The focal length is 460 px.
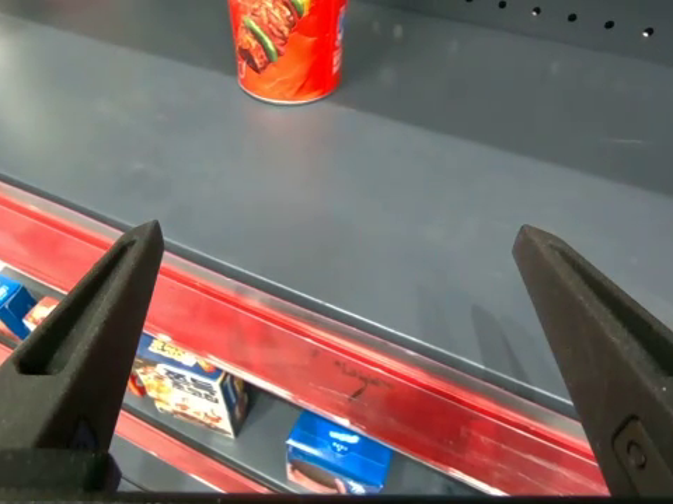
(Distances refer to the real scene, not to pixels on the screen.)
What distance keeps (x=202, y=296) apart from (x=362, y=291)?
6.2cm

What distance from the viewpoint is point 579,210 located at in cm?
21.5

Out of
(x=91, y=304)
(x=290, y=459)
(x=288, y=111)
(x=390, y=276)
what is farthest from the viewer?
(x=290, y=459)

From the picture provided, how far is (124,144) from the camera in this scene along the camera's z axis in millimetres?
225

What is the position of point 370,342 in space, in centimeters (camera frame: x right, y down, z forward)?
(1.2, 3.3, 16.6)

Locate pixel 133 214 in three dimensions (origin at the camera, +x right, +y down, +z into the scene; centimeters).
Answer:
(-8.9, -1.6, 19.6)

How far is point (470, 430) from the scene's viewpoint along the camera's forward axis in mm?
163

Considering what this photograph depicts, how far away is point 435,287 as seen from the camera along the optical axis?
183 millimetres

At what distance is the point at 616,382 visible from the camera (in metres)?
0.084

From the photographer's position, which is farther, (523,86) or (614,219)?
(523,86)

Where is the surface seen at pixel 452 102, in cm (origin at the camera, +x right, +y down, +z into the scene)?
(6.5, -8.4, 26.5)

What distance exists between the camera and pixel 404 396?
0.543ft

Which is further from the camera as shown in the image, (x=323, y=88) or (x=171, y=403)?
(x=171, y=403)

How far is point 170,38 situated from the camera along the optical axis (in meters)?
0.295

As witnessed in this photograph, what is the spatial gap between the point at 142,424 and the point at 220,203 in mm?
423

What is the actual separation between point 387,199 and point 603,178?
4.25 inches

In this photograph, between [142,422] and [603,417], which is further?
[142,422]

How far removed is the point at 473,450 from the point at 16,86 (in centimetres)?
29.7

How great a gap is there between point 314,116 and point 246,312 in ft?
0.415

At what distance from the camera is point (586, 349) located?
0.304ft

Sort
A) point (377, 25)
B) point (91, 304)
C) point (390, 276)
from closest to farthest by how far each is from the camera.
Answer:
point (91, 304), point (390, 276), point (377, 25)

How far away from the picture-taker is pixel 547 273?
10.8 centimetres

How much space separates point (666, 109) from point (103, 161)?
305 millimetres
